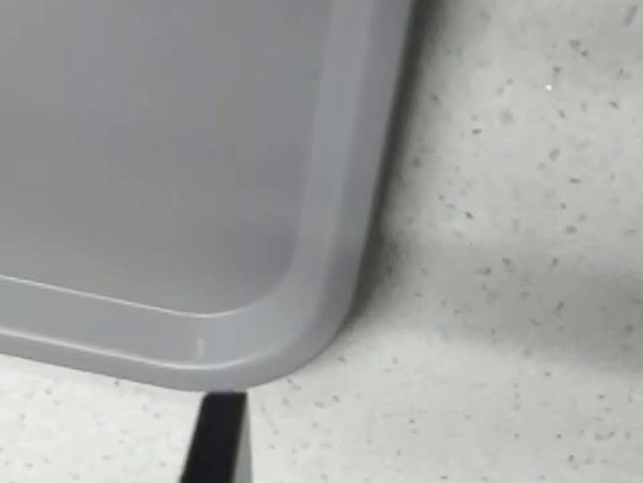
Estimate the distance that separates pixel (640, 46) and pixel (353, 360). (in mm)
Pixel (353, 360) lies at a distance from pixel (640, 46) of about 133 mm.

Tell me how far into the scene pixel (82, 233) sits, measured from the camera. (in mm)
From the lens, pixel (82, 233) is about 303 mm away.

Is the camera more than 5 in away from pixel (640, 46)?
Yes

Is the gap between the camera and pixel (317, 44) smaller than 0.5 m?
Yes

